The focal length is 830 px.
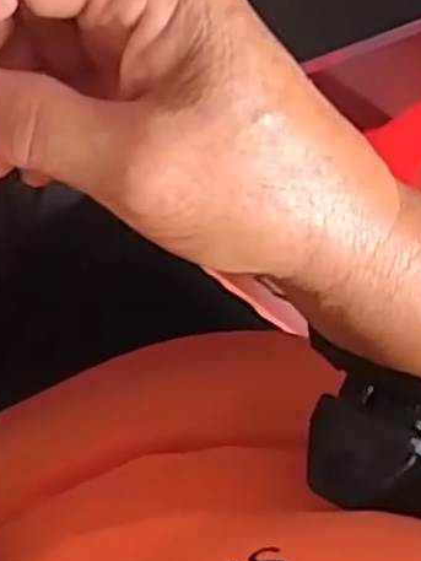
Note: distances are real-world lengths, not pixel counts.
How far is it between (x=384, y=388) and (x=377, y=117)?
0.822 m

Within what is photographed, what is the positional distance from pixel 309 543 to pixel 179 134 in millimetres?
107

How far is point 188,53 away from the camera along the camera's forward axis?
0.193 m

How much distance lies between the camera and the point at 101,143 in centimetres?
19.2

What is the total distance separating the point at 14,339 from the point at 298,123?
241 mm

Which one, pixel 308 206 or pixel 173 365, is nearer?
pixel 308 206

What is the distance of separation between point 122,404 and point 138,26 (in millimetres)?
206

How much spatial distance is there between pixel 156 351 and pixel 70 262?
62 millimetres

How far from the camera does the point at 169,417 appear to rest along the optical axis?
0.341 meters

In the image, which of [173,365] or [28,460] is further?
[173,365]

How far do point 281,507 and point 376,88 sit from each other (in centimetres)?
85.4

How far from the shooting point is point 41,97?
19.6 cm

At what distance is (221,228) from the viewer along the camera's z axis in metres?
0.204

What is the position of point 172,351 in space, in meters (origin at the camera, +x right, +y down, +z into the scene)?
(-0.019, 0.034, 0.397)

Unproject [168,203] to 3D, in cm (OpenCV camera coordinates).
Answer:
(-1.0, -1.8, 19.6)

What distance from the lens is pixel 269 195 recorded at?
0.662ft

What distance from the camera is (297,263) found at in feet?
0.713

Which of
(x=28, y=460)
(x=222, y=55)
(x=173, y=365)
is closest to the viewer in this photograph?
(x=222, y=55)

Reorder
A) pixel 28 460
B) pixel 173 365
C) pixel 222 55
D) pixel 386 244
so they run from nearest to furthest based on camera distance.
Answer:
pixel 222 55 < pixel 386 244 < pixel 28 460 < pixel 173 365

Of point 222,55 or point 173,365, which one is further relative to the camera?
point 173,365

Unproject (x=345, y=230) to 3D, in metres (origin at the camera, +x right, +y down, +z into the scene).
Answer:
(0.034, -0.013, 0.215)

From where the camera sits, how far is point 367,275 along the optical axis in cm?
22.4

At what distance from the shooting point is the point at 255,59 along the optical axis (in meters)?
0.197
